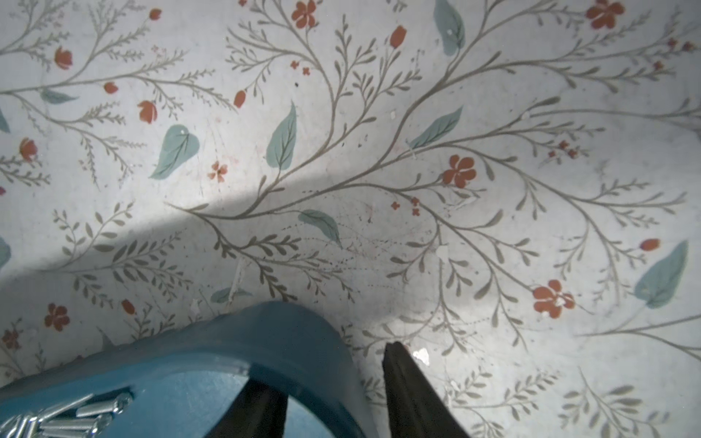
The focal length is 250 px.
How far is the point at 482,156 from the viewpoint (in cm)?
12.2

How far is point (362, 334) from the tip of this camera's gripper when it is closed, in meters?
0.040

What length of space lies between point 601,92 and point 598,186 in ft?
0.135

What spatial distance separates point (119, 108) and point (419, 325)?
19.8 cm

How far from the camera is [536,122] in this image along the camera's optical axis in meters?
0.119

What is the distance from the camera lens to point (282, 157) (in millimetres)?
131

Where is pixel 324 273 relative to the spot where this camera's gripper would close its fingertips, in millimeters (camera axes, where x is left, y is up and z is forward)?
(10, 21, 37)

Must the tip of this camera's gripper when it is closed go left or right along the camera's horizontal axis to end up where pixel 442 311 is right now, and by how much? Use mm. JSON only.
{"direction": "right", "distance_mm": 52}

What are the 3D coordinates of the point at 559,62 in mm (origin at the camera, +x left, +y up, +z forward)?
(-104, 68, 117)

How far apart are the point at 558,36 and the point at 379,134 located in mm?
94

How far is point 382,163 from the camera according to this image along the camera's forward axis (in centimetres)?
12.7

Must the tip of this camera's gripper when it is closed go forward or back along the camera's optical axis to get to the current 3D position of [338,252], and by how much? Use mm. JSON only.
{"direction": "forward", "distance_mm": 36}

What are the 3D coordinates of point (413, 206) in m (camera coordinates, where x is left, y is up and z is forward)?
(-0.037, 0.004, 0.127)

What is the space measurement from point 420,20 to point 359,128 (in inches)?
2.22

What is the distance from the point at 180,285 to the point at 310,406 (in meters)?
0.107

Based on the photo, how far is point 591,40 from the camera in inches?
4.54

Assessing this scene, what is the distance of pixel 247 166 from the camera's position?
0.133 meters

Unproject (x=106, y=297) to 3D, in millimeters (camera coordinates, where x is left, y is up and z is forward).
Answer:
(138, -45, 144)

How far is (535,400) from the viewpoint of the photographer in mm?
128

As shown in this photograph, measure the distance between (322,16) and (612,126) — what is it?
5.88 inches

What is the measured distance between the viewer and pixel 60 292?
146 mm

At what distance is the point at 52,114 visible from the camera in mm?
139
